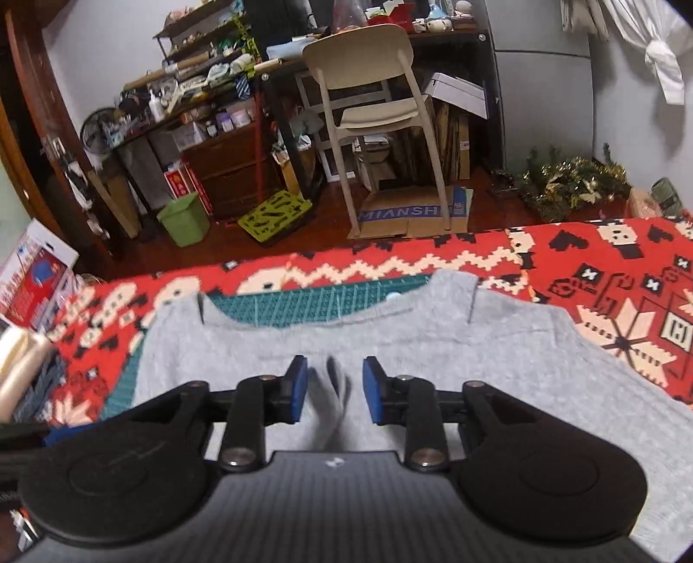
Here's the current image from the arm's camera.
Question: What's the additional depth of the spot at pixel (124, 224) compared with the spot at pixel (331, 254)?
(A) 854 mm
(B) 1691 mm
Answer: (B) 1691 mm

Question: Can you tell how far the spot at pixel (448, 64) is from the camera?
(A) 1121 mm
(B) 3623 mm
(C) 2015 mm
Answer: (A) 1121 mm

Question: What is the true 3D distance from the spot at pixel (331, 254) to the spot at pixel (145, 277)?
(A) 130 mm
(B) 192 mm
(C) 286 mm
(D) 424 mm
Answer: (C) 286 mm

Question: What's the camera depth reading for the spot at pixel (145, 277)?
(A) 87 mm
(B) 891 mm
(C) 189 mm
(D) 410 mm
Answer: (D) 410 mm

Question: the spot at pixel (388, 59) further from lens than the spot at pixel (157, 263)
(A) Yes
(B) No
Answer: (B) No

Question: Is the spot at pixel (193, 210) less than 2900 mm away from where the picture was taken?
(A) No
(B) Yes
Answer: (B) Yes

